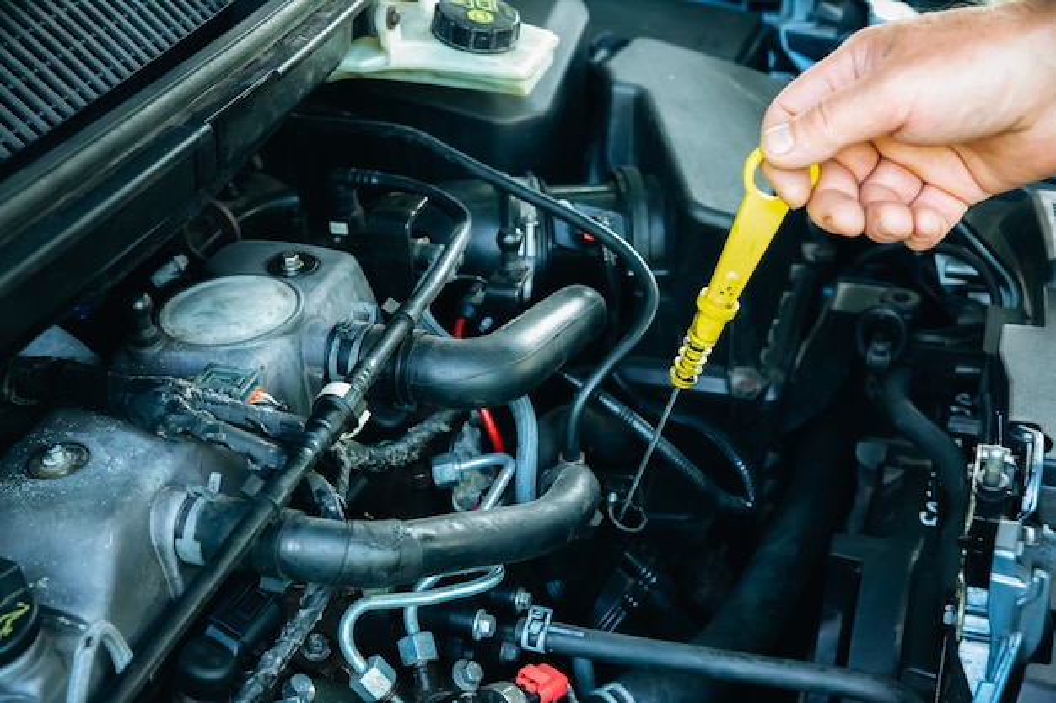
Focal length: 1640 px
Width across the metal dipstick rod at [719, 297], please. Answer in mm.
Close to 19 millimeters.
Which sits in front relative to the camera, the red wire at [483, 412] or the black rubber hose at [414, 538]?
The black rubber hose is closer.
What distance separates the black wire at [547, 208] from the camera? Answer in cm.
Roughly 89.4 centimeters from the viewpoint.
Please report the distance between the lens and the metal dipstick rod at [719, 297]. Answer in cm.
It's roughly 79.0 centimeters from the lens.
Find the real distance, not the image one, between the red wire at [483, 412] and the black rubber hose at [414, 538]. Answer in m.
About 0.182 meters.
